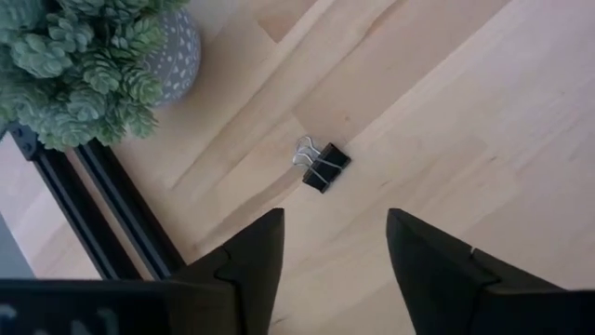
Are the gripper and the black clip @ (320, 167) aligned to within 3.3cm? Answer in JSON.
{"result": true}
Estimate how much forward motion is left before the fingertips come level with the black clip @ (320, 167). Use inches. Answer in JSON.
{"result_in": 4.1}
